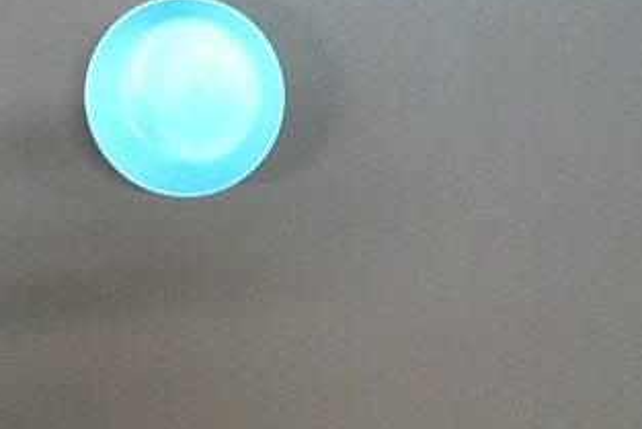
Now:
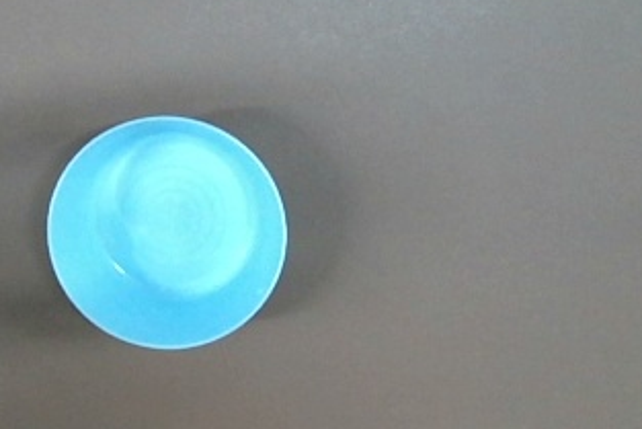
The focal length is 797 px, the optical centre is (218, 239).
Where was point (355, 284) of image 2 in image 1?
[344, 150]
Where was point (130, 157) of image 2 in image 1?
[156, 34]
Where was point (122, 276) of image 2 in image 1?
[145, 142]
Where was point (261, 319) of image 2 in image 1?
[264, 180]
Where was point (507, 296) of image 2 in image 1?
[473, 161]
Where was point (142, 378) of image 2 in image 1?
[162, 233]
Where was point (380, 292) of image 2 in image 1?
[365, 157]
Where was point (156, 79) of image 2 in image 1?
out of view
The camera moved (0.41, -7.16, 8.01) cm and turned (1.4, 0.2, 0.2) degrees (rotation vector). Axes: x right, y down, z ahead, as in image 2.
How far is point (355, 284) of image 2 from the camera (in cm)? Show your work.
Match in image 1: (344, 150)
Lens distortion: small
Without the rotation = (344, 150) rotated by (-1.4, -0.2, -0.2) degrees = (341, 169)
Parallax in y = 169 - 284 = -115 px
Pixels from centre = 169 - 239 = -70 px
Depth = (focal length · move down - pixels from centre · move ahead) / parallax = (797 · (-7.16) - (-70) · 8.01) / (-115) = (-5706.52 - (-560.7)) / (-115) = -5145.82 / (-115) = 44.7 cm
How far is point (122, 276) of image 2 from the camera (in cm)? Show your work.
Match in image 1: (145, 142)
Lens distortion: small
Without the rotation = (145, 142) rotated by (-1.4, -0.2, -0.2) degrees = (142, 162)
Parallax in y = 162 - 276 = -114 px
Pixels from centre = 162 - 239 = -77 px
Depth = (focal length · move down - pixels from centre · move ahead) / parallax = (797 · (-7.16) - (-77) · 8.01) / (-114) = (-5706.52 - (-616.77)) / (-114) = -5089.75 / (-114) = 44.6 cm
